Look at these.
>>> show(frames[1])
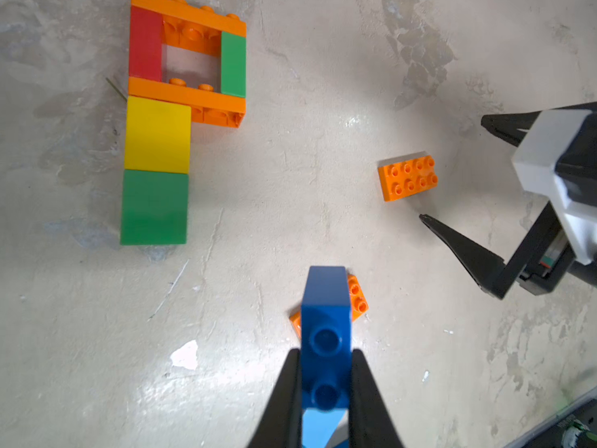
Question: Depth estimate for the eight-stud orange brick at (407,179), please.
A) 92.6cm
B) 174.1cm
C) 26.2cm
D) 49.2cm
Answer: C

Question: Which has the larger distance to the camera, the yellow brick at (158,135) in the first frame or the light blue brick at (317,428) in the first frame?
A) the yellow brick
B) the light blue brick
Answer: B

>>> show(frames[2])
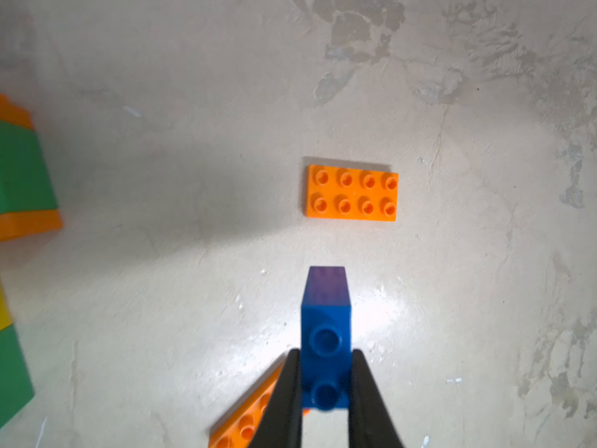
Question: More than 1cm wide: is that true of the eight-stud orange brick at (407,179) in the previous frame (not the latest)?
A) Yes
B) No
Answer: A

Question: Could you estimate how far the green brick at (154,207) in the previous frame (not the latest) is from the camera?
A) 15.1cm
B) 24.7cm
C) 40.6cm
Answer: A

